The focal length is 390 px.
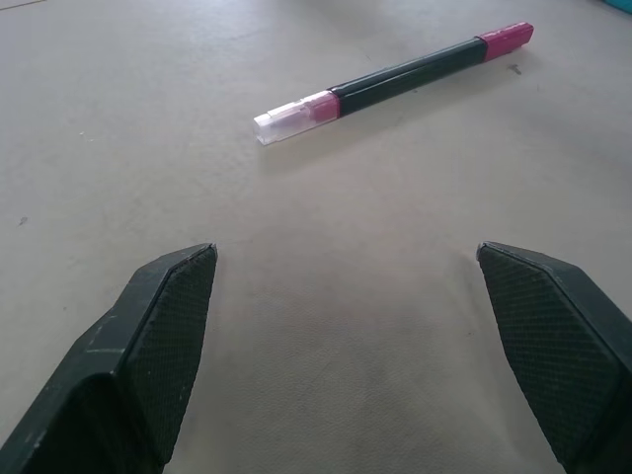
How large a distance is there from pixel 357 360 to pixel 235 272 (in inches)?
1.67

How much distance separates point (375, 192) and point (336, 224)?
0.066 feet

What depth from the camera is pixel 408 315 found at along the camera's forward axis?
0.348 feet

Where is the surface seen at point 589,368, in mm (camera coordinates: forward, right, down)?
(61, 43, 21)

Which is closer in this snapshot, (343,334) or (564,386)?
(564,386)

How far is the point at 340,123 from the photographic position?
0.154 metres

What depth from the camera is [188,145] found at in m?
0.144

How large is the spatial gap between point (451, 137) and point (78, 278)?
13.7cm

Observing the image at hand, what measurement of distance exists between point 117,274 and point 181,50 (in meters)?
0.119

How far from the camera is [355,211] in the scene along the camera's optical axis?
5.02 inches

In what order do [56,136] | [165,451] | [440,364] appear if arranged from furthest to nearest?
[56,136], [440,364], [165,451]

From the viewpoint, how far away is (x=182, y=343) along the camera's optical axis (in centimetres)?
7.5

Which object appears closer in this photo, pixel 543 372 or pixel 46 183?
pixel 543 372

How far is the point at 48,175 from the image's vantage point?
0.133 metres

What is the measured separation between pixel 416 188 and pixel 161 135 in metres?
0.096

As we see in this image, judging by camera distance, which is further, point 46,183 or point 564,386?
point 46,183

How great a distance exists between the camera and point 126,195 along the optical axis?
5.07 inches

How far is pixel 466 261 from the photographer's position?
0.117 m

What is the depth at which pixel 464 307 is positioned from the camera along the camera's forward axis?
108 mm

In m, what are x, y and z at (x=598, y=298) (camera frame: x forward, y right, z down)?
(0.067, 0.049, 0.010)

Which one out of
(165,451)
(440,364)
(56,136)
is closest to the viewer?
(165,451)

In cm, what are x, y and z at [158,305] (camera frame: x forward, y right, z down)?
(6.6, -2.7, 1.1)

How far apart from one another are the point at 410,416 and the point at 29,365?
3.71 inches
